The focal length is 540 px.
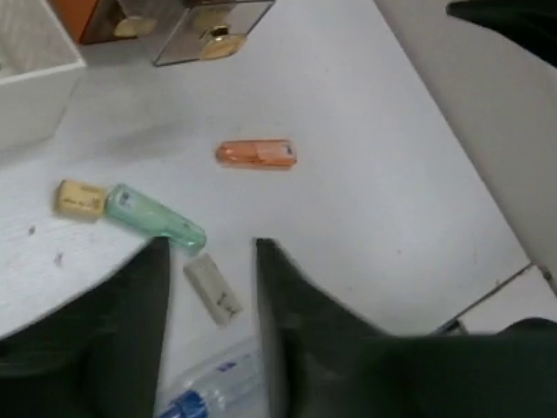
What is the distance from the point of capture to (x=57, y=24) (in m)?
0.34

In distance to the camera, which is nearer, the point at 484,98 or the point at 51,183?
the point at 51,183

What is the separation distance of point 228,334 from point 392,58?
48.2 cm

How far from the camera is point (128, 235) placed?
15.93 inches

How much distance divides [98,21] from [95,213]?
16.4cm

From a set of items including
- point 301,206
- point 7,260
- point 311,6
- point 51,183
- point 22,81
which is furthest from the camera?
point 311,6

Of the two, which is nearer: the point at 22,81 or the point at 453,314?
the point at 22,81

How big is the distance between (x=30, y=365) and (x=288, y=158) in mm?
466

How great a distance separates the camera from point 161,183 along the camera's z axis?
17.38 inches

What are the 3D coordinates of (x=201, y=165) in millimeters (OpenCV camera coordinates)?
(-69, -39, 473)

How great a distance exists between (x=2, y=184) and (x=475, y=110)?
590 millimetres

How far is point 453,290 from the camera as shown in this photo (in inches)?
23.78

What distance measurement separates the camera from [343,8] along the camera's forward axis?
724 millimetres

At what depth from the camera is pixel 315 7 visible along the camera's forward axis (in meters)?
0.69

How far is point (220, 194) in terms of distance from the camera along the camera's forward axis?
0.47 m

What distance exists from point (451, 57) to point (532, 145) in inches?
6.07

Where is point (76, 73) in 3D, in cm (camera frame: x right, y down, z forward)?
(-13.2, -8.9, 33.9)

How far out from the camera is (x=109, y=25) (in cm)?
43.9

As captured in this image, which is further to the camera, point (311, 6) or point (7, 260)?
point (311, 6)

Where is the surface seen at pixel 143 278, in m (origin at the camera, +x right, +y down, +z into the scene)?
(-0.027, 0.014, 0.107)

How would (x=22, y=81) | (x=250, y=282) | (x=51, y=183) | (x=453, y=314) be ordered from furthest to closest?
(x=453, y=314) → (x=250, y=282) → (x=51, y=183) → (x=22, y=81)

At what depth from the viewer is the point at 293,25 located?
0.64 meters

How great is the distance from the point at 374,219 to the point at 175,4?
317 mm
